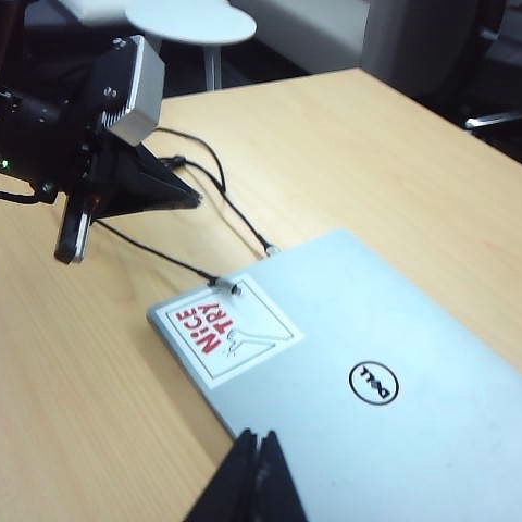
The sideways correction needed to align the end effector with the silver Dell laptop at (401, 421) is 3 inches to the right.
Only counting the approach direction, the silver Dell laptop is forward of the fingertip plane by 8 inches.
